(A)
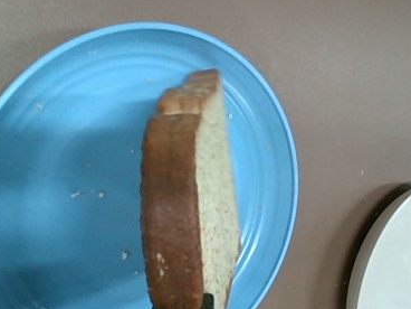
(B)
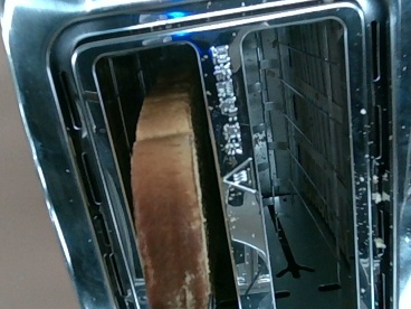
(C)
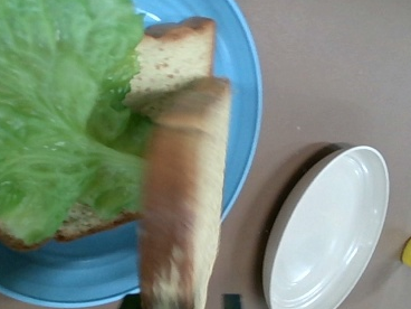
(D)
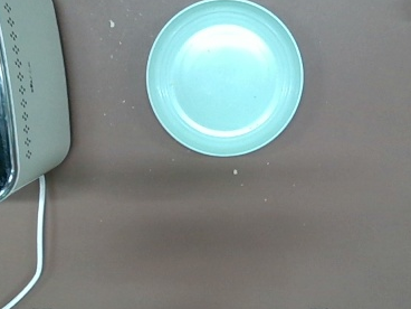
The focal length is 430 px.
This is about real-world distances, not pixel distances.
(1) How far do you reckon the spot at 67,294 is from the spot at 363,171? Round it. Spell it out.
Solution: Forty-seven centimetres.
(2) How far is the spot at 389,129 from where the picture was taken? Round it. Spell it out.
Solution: Fifty-eight centimetres.
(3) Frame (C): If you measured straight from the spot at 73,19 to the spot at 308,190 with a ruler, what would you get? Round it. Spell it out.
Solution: Twenty-six centimetres.
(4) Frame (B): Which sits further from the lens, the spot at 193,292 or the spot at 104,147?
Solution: The spot at 104,147.
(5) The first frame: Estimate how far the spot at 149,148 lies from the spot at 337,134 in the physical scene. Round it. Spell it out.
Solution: Twenty-five centimetres.
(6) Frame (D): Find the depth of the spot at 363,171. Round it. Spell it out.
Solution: Fifty-nine centimetres.
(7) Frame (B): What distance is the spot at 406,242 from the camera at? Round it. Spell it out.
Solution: Eighteen centimetres.
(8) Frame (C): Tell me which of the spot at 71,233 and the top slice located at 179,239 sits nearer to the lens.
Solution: The top slice located at 179,239.
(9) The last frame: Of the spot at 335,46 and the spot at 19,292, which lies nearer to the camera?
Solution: The spot at 335,46.
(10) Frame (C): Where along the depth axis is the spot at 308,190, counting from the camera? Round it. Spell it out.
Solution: Thirty-seven centimetres.
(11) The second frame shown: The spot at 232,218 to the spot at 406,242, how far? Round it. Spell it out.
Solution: Seven centimetres.
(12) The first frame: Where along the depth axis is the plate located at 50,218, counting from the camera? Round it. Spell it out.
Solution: Twenty-two centimetres.
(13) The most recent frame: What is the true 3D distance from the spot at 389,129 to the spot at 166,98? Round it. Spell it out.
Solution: Thirty centimetres.
